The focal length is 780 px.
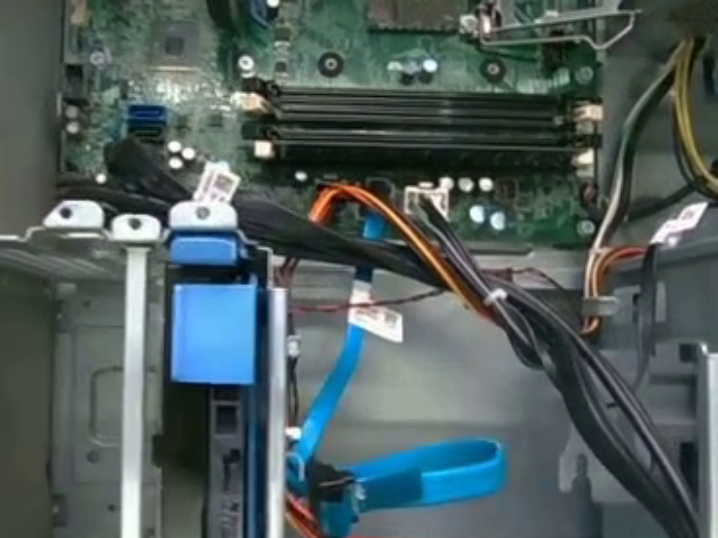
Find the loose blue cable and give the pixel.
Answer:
(408, 470)

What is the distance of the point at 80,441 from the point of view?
1.125ft

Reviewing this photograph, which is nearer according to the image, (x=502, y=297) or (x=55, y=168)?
(x=502, y=297)

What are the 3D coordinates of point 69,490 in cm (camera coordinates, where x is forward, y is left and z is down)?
(34.0, 13.1, 10.0)

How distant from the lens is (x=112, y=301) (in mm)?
351

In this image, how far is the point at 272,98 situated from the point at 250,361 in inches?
6.58

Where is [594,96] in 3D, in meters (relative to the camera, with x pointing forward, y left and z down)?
(0.366, -0.108, -0.079)

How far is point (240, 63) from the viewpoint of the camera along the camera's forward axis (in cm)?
35.1

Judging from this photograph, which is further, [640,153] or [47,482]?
[640,153]

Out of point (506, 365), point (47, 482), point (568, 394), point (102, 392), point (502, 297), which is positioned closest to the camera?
point (568, 394)

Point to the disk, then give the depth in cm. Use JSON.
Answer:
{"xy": [215, 451], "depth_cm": 20.4}

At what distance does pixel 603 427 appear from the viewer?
9.81 inches

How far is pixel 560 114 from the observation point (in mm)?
358

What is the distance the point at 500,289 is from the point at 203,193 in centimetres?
11.8

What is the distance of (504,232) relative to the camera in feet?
1.18

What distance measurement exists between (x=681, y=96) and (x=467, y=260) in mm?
133

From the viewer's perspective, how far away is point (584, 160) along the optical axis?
34.5 cm

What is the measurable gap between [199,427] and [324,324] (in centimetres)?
16.0

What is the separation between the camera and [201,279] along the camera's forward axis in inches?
8.11
